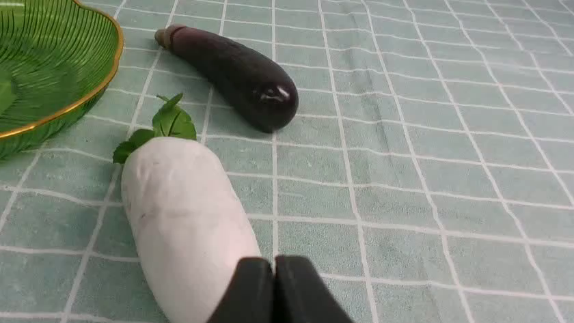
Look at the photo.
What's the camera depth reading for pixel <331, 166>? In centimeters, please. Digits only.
40.1

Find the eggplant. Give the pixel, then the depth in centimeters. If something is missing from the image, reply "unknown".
<233, 74>, 42.6 centimeters

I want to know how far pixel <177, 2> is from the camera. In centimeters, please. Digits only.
59.4

